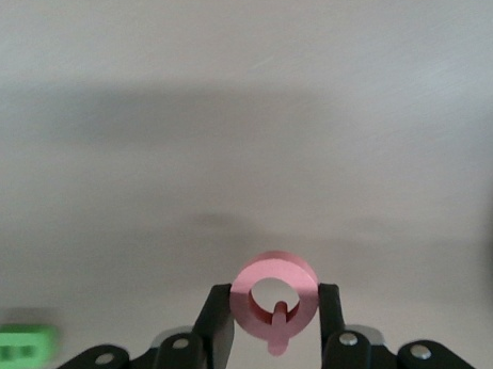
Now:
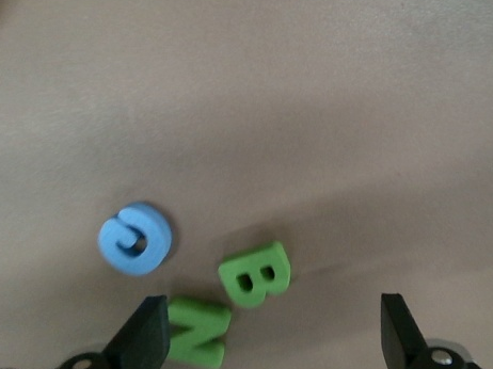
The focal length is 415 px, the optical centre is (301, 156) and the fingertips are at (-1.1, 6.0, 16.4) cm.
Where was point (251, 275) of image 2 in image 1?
[12, 349]
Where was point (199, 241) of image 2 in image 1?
out of view
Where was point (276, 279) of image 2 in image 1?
[33, 357]
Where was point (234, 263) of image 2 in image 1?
[1, 335]
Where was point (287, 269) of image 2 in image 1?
[47, 352]
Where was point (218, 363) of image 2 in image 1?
out of view
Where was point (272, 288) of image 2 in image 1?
[26, 363]
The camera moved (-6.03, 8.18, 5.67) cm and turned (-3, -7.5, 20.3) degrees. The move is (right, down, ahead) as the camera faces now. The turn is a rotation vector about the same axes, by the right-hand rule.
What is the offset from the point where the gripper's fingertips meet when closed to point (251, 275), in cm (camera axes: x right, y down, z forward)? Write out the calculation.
Match in image 1: (12, 349)
Lens distortion: small
Without the rotation = (12, 349) rotated by (3, 7.5, -20.3) degrees = (163, 383)
Disparity in y = 383 - 275 = 108 px
Pixels from centre = 383 - 156 = 227 px
Depth = (focal length * move down - pixels from centre * move ahead) / disparity = (415 * 8.18 - 227 * 5.67) / 108 = (3394.7 - 1287.09) / 108 = 2107.61 / 108 = 19.5 cm
Right of the camera = (x - centre x) * depth / focal length = (251 - 301) * 19.5 / 415 = -2.3 cm
Down from the camera = (y - centre y) * depth / focal length = (275 - 156) * 19.5 / 415 = 5.6 cm
Offset = (right, down, depth) - fingertips = (-2.3, 5.6, 19.5) - (-1.1, 6.0, 16.4) = (-1.2, -0.4, 3.1) cm
Would the fingertips close on that exact spot? no
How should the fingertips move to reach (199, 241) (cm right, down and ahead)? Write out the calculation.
Match in image 1: out of view, so can't triangulate
Estimated depth ≈ 19.6 cm
Right of the camera = (x - centre x) * depth / focal length = (199 - 301) * 19.6 / 415 = -4.8 cm
Down from the camera = (y - centre y) * depth / focal length = (241 - 156) * 19.6 / 415 = 4.0 cm
Offset = (right, down, depth) - fingertips = (-4.8, 4.0, 19.6) - (-1.1, 6.0, 16.4) = (-3.7, -2.0, 3.2) cm
Would the fingertips close on that exact spot? no
